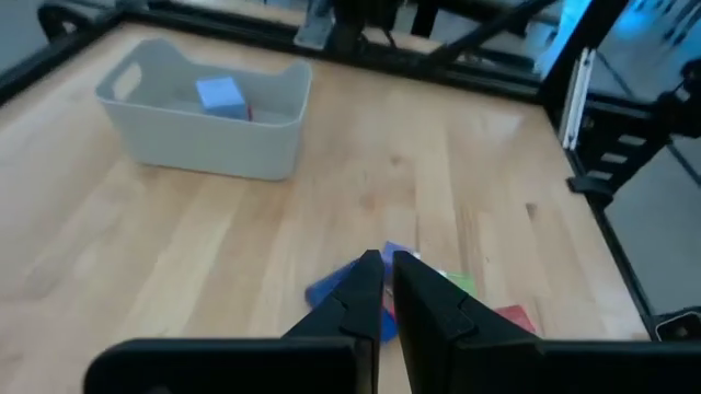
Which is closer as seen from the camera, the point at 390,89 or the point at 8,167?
the point at 8,167

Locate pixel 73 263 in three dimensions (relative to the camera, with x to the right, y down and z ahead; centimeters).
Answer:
(-23.8, 5.4, 29.9)

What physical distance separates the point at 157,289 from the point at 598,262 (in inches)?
17.70

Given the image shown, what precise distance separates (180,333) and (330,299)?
10.13 inches

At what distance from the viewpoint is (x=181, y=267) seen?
31.2 centimetres

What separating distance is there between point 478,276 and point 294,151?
228mm

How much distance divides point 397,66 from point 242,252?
1.357 feet

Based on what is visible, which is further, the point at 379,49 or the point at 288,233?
the point at 379,49

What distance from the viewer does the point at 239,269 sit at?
32.0cm

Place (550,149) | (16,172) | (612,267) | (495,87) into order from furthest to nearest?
(495,87), (550,149), (612,267), (16,172)

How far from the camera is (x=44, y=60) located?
45.5cm

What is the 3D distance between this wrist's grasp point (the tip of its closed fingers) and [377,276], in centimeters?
2.5

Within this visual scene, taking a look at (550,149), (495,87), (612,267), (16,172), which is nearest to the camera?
(16,172)

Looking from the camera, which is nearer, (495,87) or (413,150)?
(413,150)

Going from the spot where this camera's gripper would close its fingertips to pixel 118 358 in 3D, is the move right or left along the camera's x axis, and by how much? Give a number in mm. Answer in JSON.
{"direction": "left", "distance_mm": 34}

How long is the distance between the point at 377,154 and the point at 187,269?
257mm

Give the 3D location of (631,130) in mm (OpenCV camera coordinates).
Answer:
(494, -123, 623)

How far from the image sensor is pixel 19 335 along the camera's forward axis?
258 millimetres

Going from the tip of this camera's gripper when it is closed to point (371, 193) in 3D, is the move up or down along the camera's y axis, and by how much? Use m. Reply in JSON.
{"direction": "up", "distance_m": 0.027}

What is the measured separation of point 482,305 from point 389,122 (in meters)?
0.457

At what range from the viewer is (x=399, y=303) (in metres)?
0.095

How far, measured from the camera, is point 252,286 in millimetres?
312

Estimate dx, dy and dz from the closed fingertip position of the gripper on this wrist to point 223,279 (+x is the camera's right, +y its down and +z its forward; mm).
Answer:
(-124, 51, 202)

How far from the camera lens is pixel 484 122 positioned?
54.6 cm

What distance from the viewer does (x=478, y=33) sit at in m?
0.565

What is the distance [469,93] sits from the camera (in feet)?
1.959

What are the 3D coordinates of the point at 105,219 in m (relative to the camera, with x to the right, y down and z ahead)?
(-0.234, 0.018, 0.331)
